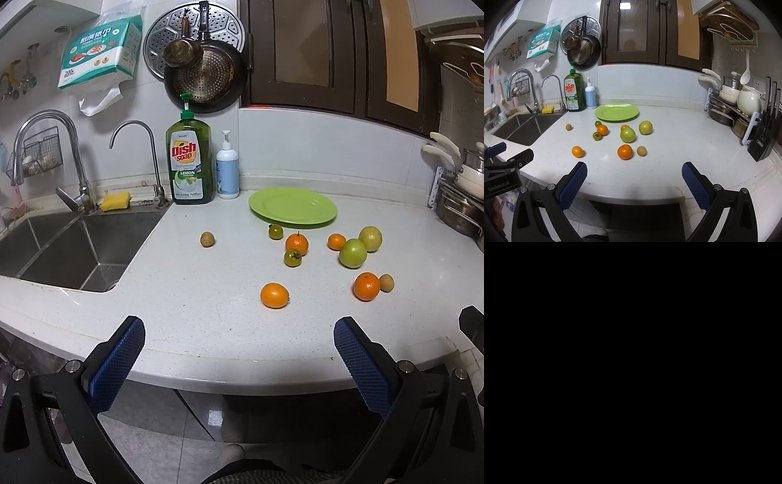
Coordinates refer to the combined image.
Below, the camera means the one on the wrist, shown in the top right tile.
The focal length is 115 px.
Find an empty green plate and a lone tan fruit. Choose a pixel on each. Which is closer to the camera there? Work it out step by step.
Empty green plate: pixel (617, 112), depth ≈ 59.5 cm
Lone tan fruit: pixel (569, 127), depth ≈ 42.5 cm
Depths: 42.5 < 59.5
Answer: lone tan fruit
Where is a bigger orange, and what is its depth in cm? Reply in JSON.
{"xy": [625, 152], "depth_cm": 29.9}
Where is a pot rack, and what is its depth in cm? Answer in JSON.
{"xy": [729, 106], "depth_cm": 43.5}
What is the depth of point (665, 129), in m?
0.460
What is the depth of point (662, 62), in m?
0.632
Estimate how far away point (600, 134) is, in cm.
38.1
